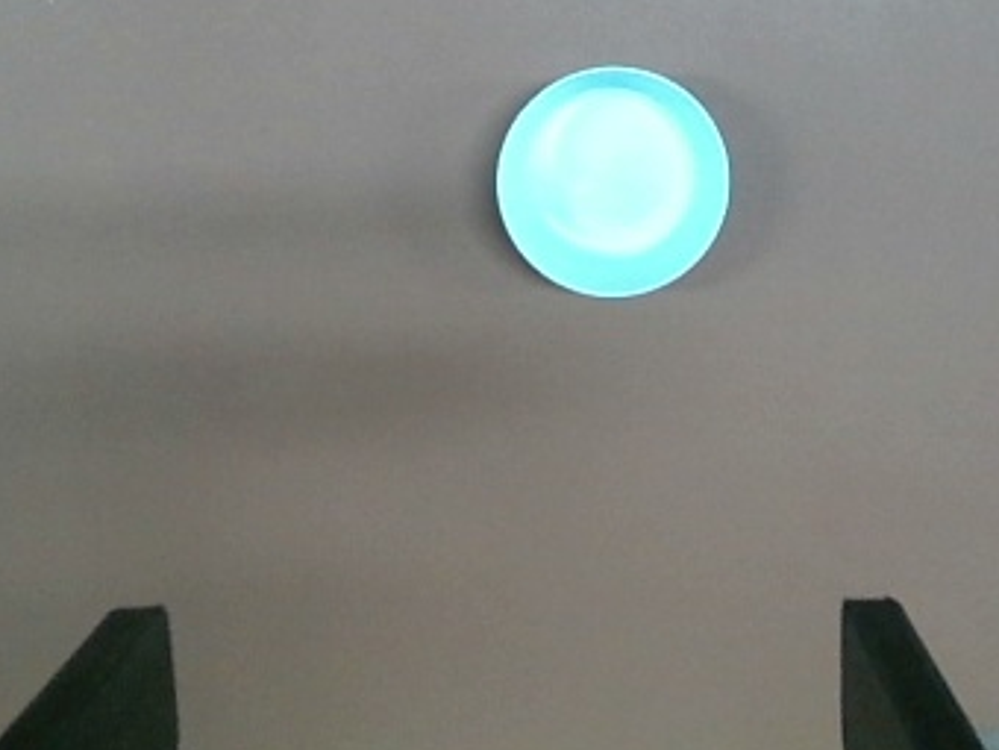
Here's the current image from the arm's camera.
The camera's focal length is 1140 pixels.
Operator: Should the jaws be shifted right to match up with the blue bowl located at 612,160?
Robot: yes
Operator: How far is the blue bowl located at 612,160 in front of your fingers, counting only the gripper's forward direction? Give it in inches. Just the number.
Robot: 18
